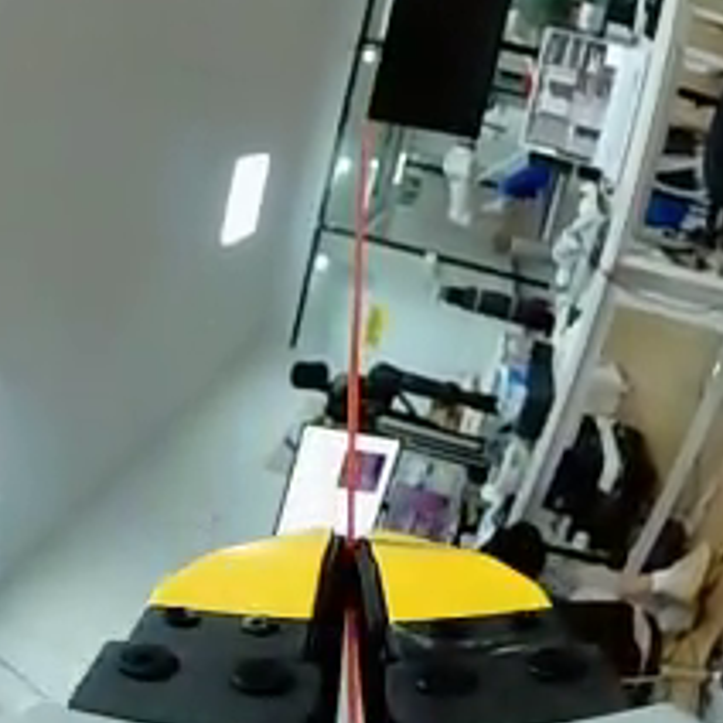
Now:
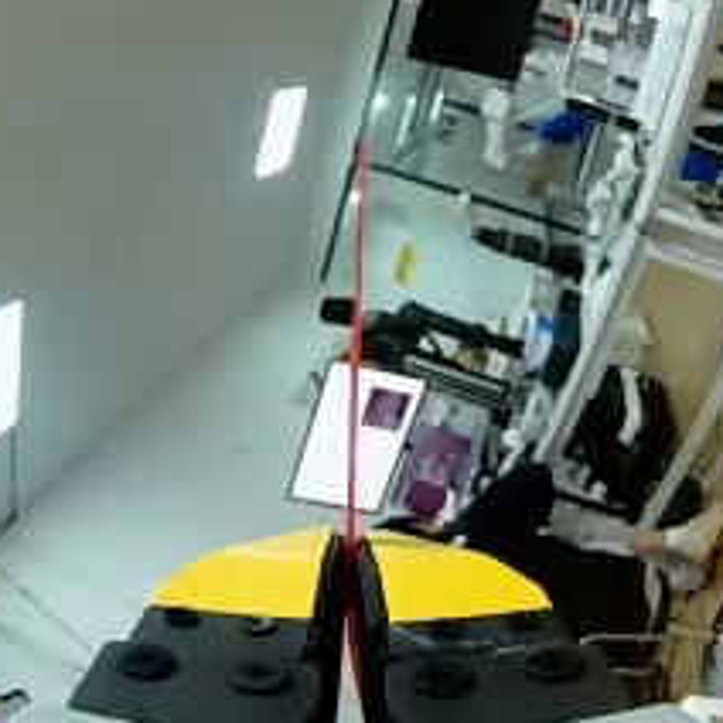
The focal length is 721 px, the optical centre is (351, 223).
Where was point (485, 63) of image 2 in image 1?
[447, 121]
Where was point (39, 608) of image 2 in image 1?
[24, 682]
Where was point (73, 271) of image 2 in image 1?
[42, 340]
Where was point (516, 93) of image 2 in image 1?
[478, 150]
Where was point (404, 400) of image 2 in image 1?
[379, 461]
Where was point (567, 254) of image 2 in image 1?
[536, 308]
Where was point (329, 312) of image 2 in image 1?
[300, 376]
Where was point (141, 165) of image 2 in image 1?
[107, 234]
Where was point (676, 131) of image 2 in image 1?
[639, 178]
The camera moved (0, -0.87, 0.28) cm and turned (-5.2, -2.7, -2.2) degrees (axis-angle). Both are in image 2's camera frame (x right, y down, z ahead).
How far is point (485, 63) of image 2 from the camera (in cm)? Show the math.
Same point in image 1: (447, 121)
Lens distortion: small
With the camera's turn undone = (447, 121) rotated by (5.2, 2.7, 2.2) degrees = (489, 57)
Shift in y = 57 - 63 = -6 px, too small to triangulate
Depth by eye ≈ 212.4 cm
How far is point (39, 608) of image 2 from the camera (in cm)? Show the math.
Same point in image 1: (24, 682)
Lens distortion: too large to triangulate
Depth by eye ≈ 250.1 cm
